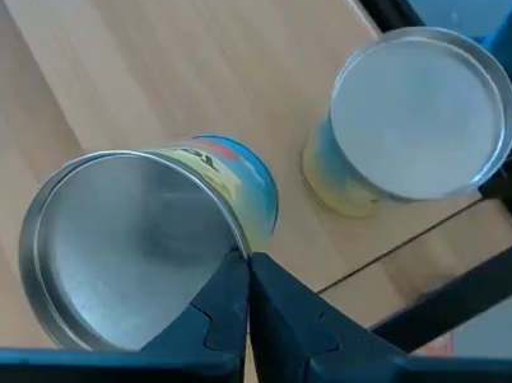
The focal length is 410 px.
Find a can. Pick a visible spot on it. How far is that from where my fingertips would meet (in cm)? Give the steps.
Where the fingertips would meet: at (244, 271), depth ~ 11.0 cm
Can: at (410, 141), depth ~ 16.1 cm
Forward = object depth - fingertip depth = 16.1 - 11.0 = 5.1 cm
Right of the fingertips ~ 7.0 cm
Down from the fingertips ~ -4.2 cm
Distance = sqrt(forward**2 + right**2 + down**2) = sqrt(5.1**2 + 7.0**2 + (-4.2)**2) = 9.6 cm
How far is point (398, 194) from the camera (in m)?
0.158
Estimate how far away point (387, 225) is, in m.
0.247
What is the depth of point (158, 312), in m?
0.128
